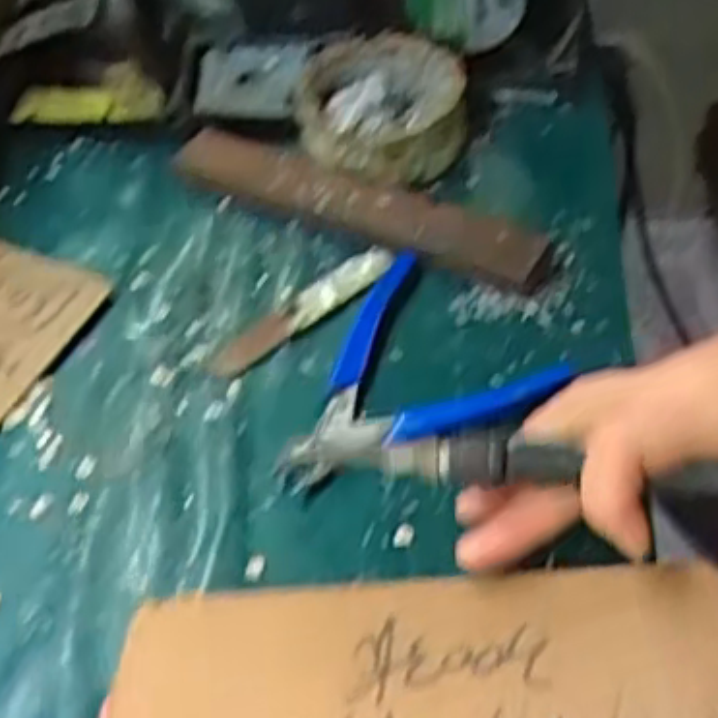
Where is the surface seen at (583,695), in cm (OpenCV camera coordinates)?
(7.4, 11.1, 36.4)

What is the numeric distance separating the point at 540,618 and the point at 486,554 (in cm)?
2.9

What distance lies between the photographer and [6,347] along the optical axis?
0.517 m

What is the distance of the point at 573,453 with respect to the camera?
0.379 metres

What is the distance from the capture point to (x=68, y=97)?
24.77 inches

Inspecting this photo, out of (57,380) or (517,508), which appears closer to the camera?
(517,508)

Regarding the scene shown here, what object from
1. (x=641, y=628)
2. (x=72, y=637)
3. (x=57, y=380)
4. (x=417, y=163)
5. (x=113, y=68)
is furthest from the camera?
(x=113, y=68)

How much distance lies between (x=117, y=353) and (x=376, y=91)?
0.188 m

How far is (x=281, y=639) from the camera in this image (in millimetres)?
386

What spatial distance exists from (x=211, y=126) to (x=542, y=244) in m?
0.193

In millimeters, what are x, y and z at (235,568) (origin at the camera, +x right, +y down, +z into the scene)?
(-49, 82, 440)

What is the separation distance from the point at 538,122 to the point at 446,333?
0.520ft

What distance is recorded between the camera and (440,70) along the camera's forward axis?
1.881ft

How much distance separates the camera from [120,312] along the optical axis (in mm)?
530

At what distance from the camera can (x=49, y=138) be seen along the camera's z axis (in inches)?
24.39

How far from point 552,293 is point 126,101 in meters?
0.268

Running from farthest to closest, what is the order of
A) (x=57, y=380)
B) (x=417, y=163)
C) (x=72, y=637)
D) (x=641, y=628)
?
(x=417, y=163) > (x=57, y=380) > (x=72, y=637) > (x=641, y=628)

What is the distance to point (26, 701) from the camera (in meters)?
0.402

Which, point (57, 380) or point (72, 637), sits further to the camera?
point (57, 380)

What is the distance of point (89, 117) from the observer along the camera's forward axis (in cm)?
62.8

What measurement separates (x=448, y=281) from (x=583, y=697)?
0.213 metres

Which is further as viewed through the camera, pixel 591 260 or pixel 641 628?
pixel 591 260

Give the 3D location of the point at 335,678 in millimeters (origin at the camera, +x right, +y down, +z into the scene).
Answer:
(-8, 109, 378)
